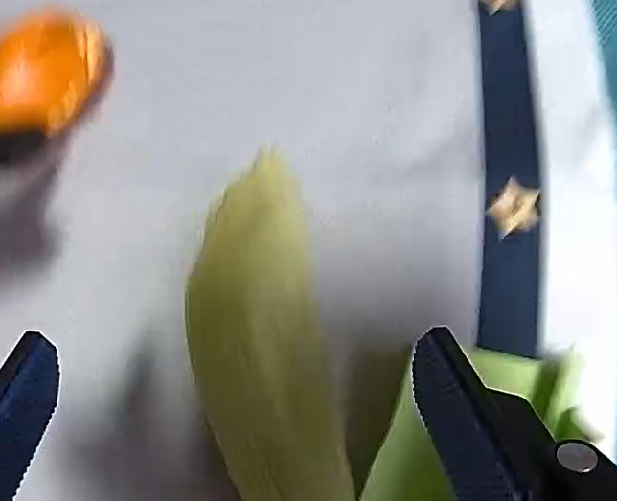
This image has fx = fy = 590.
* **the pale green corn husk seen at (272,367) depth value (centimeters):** 17
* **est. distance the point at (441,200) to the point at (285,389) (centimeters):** 8
